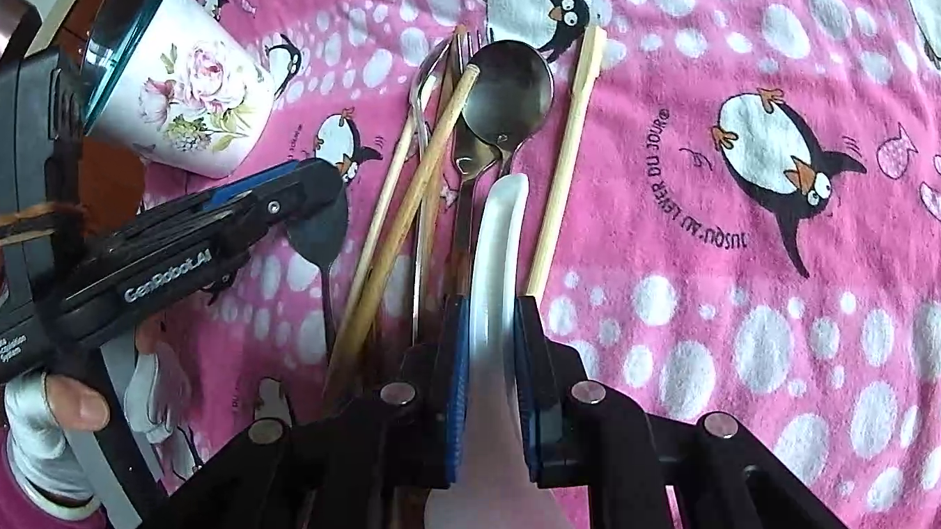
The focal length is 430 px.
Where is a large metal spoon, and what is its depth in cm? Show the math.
Location: (506, 108)
Opposite edges: (467, 102), (546, 115)
Apparent span = sqrt((546 - 467)^2 + (115 - 102)^2) = 80 px
Actual span ≈ 3.2 cm
Depth = focal length * actual span / apparent span = 430 * 3.2 / 80 = 17.2 cm
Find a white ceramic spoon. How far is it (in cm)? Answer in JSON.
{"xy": [487, 510], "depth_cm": 9.0}
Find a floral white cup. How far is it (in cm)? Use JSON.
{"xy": [189, 101], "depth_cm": 21.0}
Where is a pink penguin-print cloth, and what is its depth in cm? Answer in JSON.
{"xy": [797, 240], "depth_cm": 10.4}
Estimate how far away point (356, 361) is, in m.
0.157
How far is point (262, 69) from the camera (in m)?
0.270
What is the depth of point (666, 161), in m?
0.133
